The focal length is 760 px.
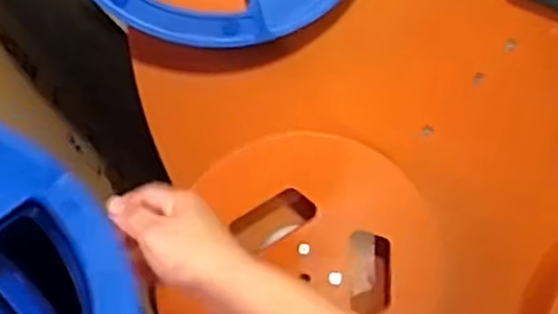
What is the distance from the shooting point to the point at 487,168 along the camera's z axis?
832mm

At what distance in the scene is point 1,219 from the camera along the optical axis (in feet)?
1.66

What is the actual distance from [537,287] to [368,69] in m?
0.28

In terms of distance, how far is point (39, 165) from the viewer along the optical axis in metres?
0.54

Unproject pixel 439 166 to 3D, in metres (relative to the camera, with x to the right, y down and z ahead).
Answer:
(0.172, 0.009, 0.820)

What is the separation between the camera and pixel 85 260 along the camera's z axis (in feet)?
1.69

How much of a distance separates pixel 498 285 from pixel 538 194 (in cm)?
10.8

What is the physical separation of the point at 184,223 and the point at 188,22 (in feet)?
0.78

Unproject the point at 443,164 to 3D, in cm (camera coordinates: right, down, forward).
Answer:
(17.7, 0.7, 82.6)

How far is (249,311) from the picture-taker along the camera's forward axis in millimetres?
478

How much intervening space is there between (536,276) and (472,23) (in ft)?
0.88

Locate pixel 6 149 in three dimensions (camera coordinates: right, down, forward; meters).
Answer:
(-0.190, -0.006, 0.532)

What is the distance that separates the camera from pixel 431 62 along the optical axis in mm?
793

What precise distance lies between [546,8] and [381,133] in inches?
8.22

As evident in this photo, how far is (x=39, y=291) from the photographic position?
598mm

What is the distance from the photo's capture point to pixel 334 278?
732mm

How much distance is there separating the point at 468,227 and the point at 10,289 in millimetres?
496

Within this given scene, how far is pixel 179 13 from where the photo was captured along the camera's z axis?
67.3 cm
